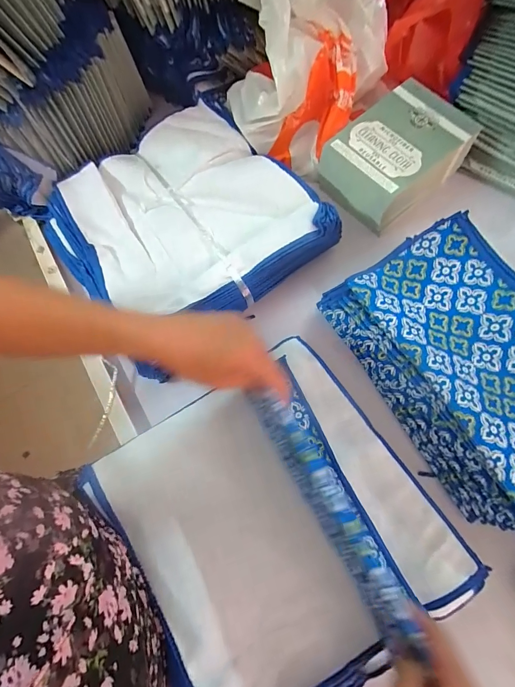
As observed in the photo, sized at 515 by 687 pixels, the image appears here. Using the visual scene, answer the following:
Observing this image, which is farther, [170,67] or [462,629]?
[170,67]

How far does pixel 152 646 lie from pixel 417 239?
1.597ft

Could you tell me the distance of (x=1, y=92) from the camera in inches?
15.75

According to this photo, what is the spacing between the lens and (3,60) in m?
0.39

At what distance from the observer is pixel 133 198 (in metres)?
0.47

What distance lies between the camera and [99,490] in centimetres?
38.2

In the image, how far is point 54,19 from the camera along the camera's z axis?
413 mm

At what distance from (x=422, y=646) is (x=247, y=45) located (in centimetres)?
66.9

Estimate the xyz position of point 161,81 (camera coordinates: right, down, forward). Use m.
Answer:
(-0.159, -0.432, 0.563)

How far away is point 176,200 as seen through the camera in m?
0.46

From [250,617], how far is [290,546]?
0.243 ft

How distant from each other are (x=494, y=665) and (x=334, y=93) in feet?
2.13

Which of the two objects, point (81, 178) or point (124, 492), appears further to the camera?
point (81, 178)

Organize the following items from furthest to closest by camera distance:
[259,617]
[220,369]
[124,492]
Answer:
[124,492] > [259,617] > [220,369]

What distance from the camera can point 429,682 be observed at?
21.8 centimetres

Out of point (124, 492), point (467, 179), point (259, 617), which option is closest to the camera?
point (259, 617)

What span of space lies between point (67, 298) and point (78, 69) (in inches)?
13.05

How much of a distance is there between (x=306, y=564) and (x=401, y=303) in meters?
0.29

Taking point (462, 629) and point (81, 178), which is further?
point (81, 178)

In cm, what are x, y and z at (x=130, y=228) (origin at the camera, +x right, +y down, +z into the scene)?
(-17.1, -15.6, 46.2)

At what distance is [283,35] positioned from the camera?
1.269ft

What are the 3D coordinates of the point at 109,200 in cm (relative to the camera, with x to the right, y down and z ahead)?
(-20.2, -19.5, 46.7)

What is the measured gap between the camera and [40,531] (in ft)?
0.69
